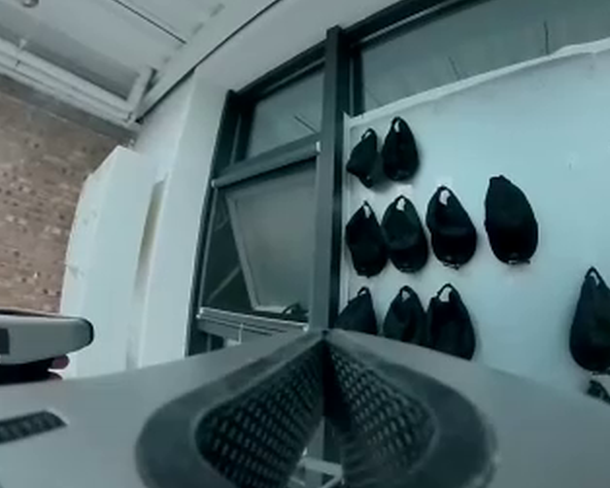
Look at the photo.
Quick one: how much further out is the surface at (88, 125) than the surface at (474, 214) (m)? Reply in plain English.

By about 1.28 metres.

